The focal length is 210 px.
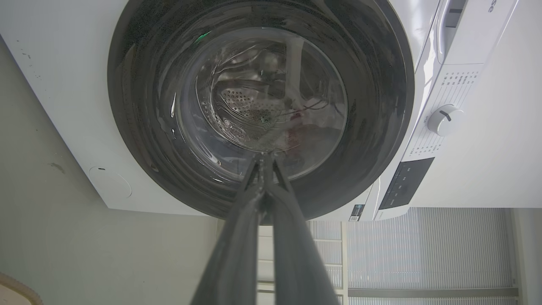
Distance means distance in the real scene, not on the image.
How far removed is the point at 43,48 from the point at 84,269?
558 millimetres

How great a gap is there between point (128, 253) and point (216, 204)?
518 mm

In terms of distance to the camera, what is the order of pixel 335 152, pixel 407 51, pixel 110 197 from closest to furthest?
pixel 407 51 < pixel 335 152 < pixel 110 197

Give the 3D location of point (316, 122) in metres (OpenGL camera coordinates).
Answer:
(0.091, 0.047, -0.415)

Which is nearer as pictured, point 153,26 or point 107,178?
point 153,26

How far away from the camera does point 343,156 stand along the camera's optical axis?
39.3cm

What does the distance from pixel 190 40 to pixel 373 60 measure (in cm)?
27.8

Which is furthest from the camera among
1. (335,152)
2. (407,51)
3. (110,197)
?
(110,197)

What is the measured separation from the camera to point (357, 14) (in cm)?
27.0

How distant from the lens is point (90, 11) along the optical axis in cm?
31.4

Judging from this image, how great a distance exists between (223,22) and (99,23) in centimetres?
21.3

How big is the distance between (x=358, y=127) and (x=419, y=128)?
0.499ft

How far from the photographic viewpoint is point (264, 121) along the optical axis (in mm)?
454

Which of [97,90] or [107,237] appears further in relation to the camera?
[107,237]

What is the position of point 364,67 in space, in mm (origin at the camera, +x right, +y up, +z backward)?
(142, 117, -310)

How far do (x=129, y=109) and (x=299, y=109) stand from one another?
0.312 meters

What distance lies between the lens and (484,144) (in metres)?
0.453

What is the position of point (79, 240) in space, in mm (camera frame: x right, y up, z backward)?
(-511, -255, -528)

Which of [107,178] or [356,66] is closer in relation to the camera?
[356,66]

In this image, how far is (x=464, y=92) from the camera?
371mm

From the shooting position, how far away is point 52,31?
33.4 centimetres

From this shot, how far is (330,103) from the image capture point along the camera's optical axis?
0.377 meters

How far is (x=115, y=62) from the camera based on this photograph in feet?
1.045
